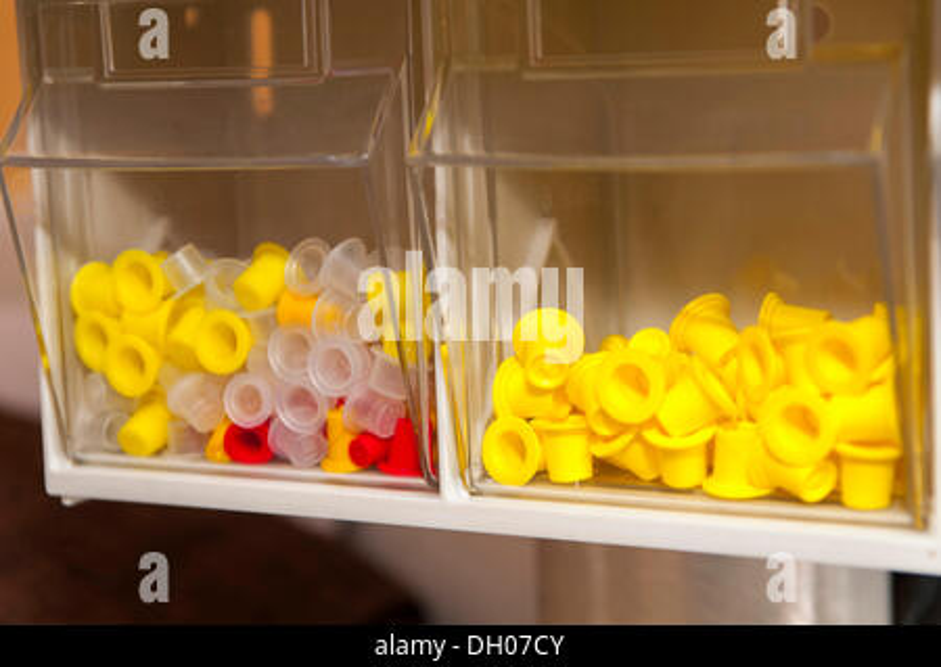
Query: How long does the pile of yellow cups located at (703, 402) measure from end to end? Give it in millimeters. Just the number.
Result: 90
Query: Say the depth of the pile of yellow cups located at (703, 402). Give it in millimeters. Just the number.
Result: 370
